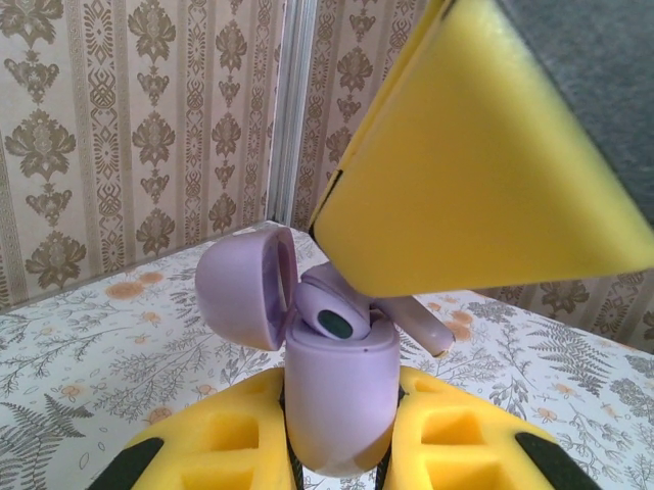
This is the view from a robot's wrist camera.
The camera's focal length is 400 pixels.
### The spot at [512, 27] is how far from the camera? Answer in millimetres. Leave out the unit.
37

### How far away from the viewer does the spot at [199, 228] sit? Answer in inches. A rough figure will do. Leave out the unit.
26

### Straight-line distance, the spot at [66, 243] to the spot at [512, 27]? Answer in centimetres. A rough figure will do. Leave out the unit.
56

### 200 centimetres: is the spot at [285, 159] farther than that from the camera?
No.

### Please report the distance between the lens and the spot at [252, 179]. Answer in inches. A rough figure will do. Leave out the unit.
30

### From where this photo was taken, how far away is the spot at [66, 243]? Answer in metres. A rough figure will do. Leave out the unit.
0.48

